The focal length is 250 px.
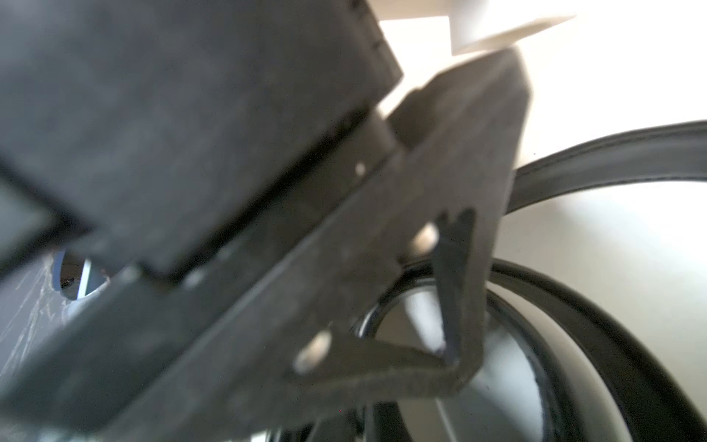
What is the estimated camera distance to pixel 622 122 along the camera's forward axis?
0.13 meters

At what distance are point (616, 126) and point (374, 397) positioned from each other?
169 mm

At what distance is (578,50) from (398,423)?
214 millimetres

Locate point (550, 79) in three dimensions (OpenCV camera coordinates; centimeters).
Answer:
(11.7, -7.7, 14.8)

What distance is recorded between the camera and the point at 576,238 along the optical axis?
0.371 ft

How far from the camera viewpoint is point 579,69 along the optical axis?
0.477 feet

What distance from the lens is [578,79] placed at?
0.14 m

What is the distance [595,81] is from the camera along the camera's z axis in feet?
0.46

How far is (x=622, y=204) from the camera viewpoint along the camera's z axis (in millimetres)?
113

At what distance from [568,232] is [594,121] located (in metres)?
0.06

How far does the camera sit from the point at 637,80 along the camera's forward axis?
0.13 m

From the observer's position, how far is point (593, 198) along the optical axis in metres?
0.12

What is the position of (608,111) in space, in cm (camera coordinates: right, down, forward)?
(13.4, -5.3, 13.1)

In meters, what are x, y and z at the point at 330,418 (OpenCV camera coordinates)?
(-0.006, 0.047, 0.062)

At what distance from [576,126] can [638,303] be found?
8.5cm

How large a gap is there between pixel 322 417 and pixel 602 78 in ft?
0.67

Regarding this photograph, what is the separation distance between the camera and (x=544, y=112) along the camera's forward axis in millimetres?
141
